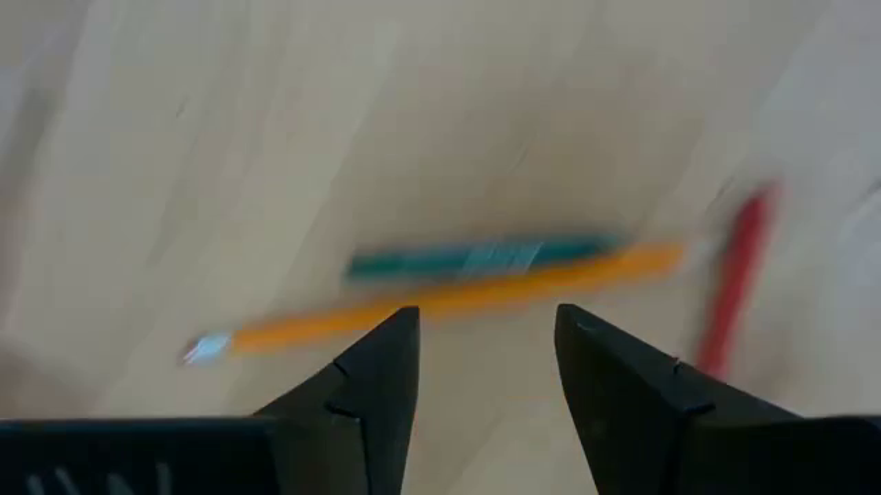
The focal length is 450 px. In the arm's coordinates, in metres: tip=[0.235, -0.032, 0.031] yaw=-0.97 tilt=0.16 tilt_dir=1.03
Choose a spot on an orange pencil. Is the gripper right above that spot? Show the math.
Orange pencil: pixel (442, 297)
Spot straight below the gripper: (483, 282)
Gap right in the image ≈ -0.015 m
Gap up in the image ≈ -0.006 m
Image right, in the arm's axes = (cos(yaw), sin(yaw)) = (cos(-0.97), sin(-0.97)) = (0.565, -0.825)
Image up, in the arm's axes = (-sin(yaw), cos(yaw)) = (0.825, 0.565)
Move = gap right × image right + gap up × image up = -0.015 × (0.565, -0.825) + (-0.006) × (0.825, 0.565) = (-0.013, 0.009) m
New position = tip + move = (0.235, -0.032) + (-0.013, 0.009) = (0.222, -0.023) m
Length of the move = √((-0.013)² + 0.009²) = 0.016 m
Lined up (within 0.02 m)? 0.016 < 0.02, so yes
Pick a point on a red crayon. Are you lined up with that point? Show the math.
Red crayon: pixel (735, 268)
Spot straight below the gripper: (483, 282)
Gap right in the image ≈ 0.082 m
Gap up in the image ≈ 0.006 m
Image right, in the arm's axes = (cos(yaw), sin(yaw)) = (cos(-0.97), sin(-0.97)) = (0.565, -0.825)
Image up, in the arm's axes = (-sin(yaw), cos(yaw)) = (0.825, 0.565)
Move = gap right × image right + gap up × image up = 0.082 × (0.565, -0.825) + 0.006 × (0.825, 0.565) = (0.051, -0.064) m
New position = tip + move = (0.235, -0.032) + (0.051, -0.064) = (0.286, -0.096) m
Length of the move = √(0.051² + (-0.064)²) = 0.082 m
Lined up (within 0.02 m)? 0.082 ≥ 0.02, so no
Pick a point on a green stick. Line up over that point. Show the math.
Green stick: pixel (482, 257)
Spot straight below the gripper: (483, 282)
Gap right in the image ≈ -0.001 m
Gap up in the image ≈ 0.009 m
Image right, in the arm's axes = (cos(yaw), sin(yaw)) = (cos(-0.97), sin(-0.97)) = (0.565, -0.825)
Image up, in the arm's axes = (-sin(yaw), cos(yaw)) = (0.825, 0.565)
Move = gap right × image right + gap up × image up = -0.001 × (0.565, -0.825) + 0.009 × (0.825, 0.565) = (0.007, 0.006) m
New position = tip + move = (0.235, -0.032) + (0.007, 0.006) = (0.242, -0.026) m
Length of the move = √(0.007² + 0.006²) = 0.009 m
Lined up before moving (within 0.02 m)? 0.009 < 0.02, so yes
